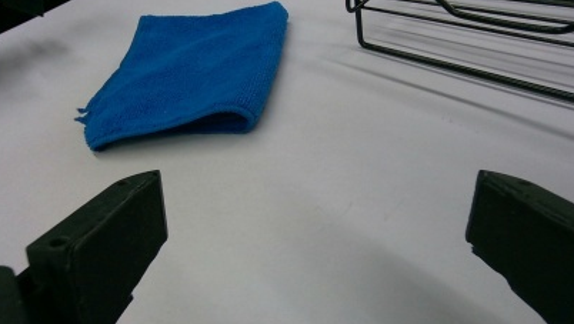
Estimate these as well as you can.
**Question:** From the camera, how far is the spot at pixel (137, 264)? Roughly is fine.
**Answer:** ~8 centimeters.

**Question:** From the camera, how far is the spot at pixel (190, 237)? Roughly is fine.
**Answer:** ~17 centimeters.

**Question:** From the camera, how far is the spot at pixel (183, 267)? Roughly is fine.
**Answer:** ~16 centimeters.

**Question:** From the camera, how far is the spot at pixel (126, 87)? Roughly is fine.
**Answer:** ~25 centimeters.

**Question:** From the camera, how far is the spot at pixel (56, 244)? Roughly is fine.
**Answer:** ~6 centimeters.

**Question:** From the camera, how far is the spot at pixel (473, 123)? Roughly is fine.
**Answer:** ~18 centimeters.

